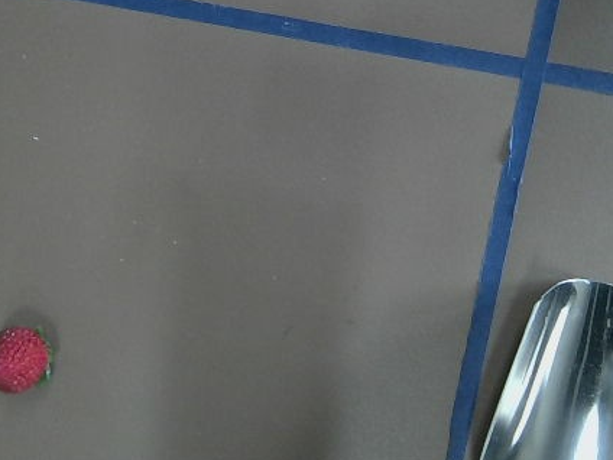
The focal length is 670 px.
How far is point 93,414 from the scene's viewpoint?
0.35m

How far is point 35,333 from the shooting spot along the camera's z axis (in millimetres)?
348

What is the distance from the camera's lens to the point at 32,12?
0.34 m

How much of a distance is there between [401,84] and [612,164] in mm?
108

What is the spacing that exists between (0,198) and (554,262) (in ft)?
0.93

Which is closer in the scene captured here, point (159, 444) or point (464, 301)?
point (464, 301)

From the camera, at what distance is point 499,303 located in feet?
1.07

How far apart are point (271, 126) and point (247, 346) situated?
11.2 centimetres

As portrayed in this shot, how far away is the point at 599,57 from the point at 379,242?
13.8 cm

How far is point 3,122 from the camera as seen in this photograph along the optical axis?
35.0 centimetres

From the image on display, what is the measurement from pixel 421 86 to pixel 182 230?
0.460ft

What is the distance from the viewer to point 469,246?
32.6 centimetres

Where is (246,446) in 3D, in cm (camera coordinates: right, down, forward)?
(-3.0, 10.9, 34.7)

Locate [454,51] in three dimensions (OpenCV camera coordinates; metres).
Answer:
(0.072, -0.087, 0.320)

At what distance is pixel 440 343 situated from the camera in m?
0.33

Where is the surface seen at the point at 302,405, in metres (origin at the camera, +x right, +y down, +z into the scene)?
(-0.002, 0.088, 0.342)

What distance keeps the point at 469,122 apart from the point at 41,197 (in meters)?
0.22

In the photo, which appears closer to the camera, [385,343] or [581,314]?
[581,314]

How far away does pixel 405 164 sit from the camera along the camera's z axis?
1.073 ft

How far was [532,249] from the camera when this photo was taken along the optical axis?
32.3 centimetres

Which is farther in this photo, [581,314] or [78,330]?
[78,330]
